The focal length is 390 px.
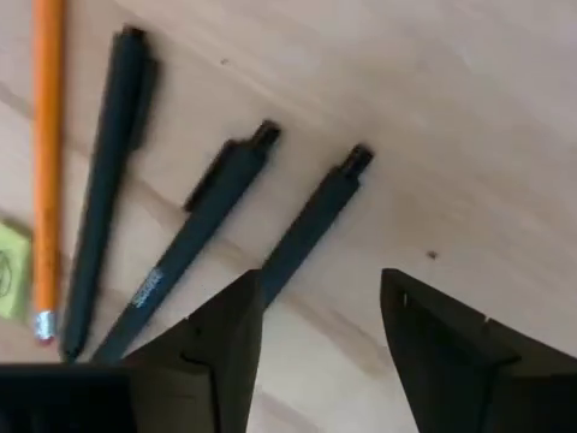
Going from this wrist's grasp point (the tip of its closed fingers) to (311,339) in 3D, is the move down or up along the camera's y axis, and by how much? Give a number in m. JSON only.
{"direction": "down", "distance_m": 0.024}

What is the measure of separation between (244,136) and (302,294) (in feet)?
0.18

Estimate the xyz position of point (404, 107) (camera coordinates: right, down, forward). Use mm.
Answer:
(31, -29, 105)

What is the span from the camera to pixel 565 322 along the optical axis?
11.3cm

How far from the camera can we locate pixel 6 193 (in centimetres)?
14.7

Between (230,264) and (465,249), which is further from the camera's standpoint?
(230,264)

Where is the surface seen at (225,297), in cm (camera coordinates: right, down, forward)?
(-1.4, 1.8, 8.4)

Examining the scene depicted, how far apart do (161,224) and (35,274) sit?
0.06 meters

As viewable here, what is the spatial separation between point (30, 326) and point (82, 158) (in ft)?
0.29

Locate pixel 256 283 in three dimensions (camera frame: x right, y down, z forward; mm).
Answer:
(-8, 16, 95)

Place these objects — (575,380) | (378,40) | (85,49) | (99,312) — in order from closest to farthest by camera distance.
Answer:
(575,380) < (378,40) < (85,49) < (99,312)

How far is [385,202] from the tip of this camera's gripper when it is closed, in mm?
31

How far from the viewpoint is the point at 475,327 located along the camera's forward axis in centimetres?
6.9

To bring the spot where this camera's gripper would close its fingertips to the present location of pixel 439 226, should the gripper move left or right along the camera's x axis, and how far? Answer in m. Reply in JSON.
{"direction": "right", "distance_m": 0.035}

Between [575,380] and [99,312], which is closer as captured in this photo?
[575,380]

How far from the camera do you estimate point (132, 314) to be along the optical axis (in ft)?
0.47

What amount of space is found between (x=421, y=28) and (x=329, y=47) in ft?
0.08

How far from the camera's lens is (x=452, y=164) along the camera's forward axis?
0.11 metres

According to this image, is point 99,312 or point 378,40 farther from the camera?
point 99,312

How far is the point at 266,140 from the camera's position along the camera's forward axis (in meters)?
0.11

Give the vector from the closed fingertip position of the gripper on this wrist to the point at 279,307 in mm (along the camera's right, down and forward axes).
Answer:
(-12, 12, 25)

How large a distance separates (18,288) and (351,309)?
0.13 metres

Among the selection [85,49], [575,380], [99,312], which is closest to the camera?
[575,380]

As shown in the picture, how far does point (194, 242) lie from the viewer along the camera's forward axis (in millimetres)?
126

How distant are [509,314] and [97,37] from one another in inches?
5.95

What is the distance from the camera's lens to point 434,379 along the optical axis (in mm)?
74

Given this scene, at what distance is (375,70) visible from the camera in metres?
0.10
